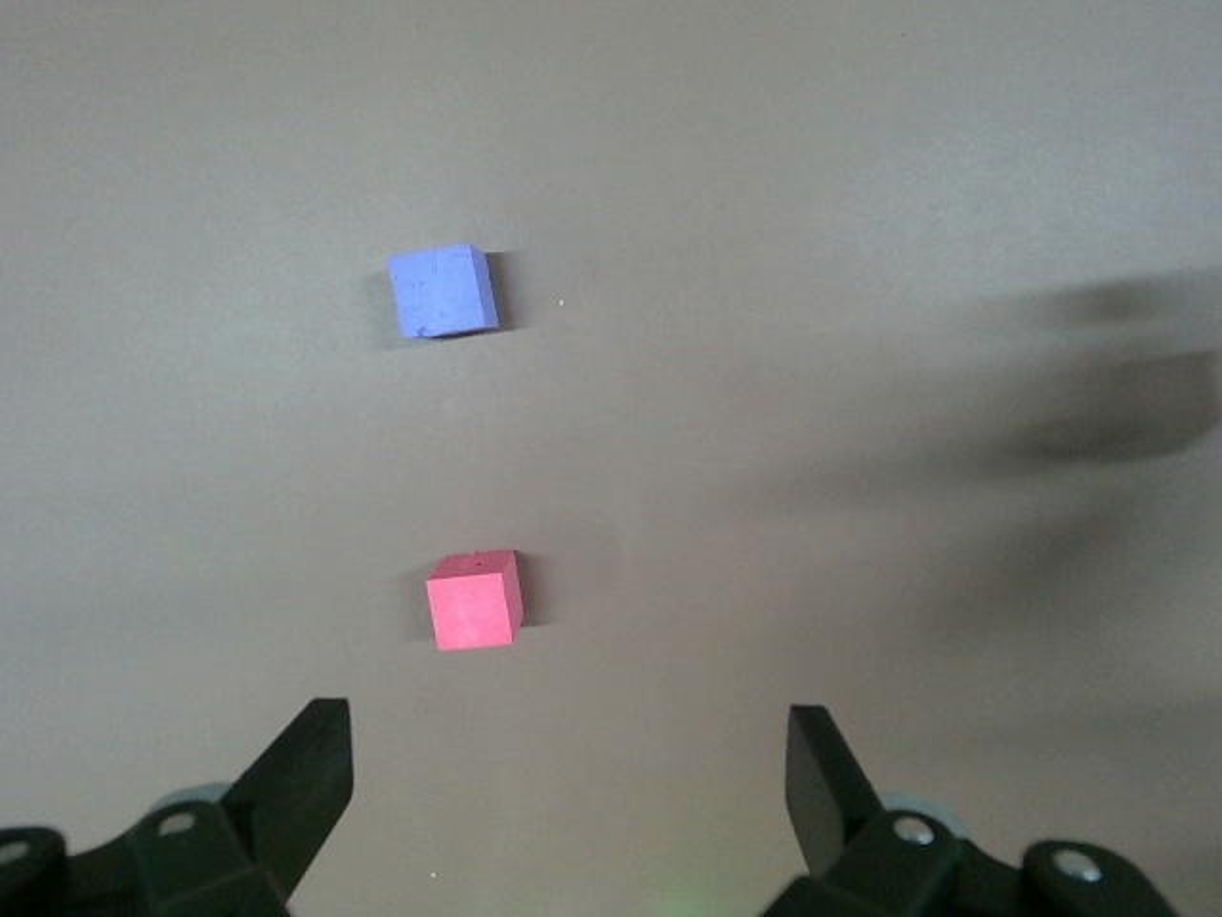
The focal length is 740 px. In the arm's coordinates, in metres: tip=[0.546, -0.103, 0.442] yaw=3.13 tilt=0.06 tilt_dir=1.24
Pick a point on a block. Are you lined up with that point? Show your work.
Block: at (443, 285)
Spot straight below the gripper: (614, 464)
Error right in the image ≈ -0.118 m
Error up in the image ≈ 0.140 m
Image right, in the arm's axes = (cos(yaw), sin(yaw)) = (cos(3.13), sin(3.13)) = (-1.000, 0.012)
Image up, in the arm's axes = (-sin(yaw), cos(yaw)) = (-0.012, -1.000)
Move = error right · image right + error up · image up = -0.118 · (-1.000, 0.012) + 0.140 · (-0.012, -1.000) = (0.116, -0.141) m
New position = tip + move = (0.546, -0.103) + (0.116, -0.141) = (0.662, -0.244) m
Length of the move = √(0.116² + (-0.141)²) = 0.183 m
Lined up (within 0.02 m)? 0.183 ≥ 0.02, so no
